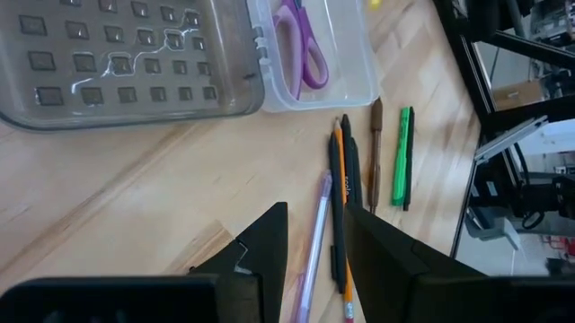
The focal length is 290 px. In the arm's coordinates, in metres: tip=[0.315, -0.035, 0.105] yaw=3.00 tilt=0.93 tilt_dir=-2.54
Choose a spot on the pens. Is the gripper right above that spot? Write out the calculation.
Pens: pixel (314, 251)
Spot straight below the gripper: (191, 222)
Gap right in the picture ≈ 0.106 m
Gap up in the picture ≈ -0.021 m
Picture right, in the arm's axes = (cos(yaw), sin(yaw)) = (cos(3.00), sin(3.00)) = (-0.990, 0.141)
Picture up, in the arm's axes = (-sin(yaw), cos(yaw)) = (-0.141, -0.990)
Move = gap right × picture right + gap up × picture up = 0.106 × (-0.990, 0.141) + (-0.021) × (-0.141, -0.990) = (-0.102, 0.036) m
New position = tip + move = (0.315, -0.035) + (-0.102, 0.036) = (0.213, 0.001) m
Distance to move = √((-0.102)² + 0.036²) = 0.108 m
Lined up (within 0.02 m)? 0.108 ≥ 0.02, so no
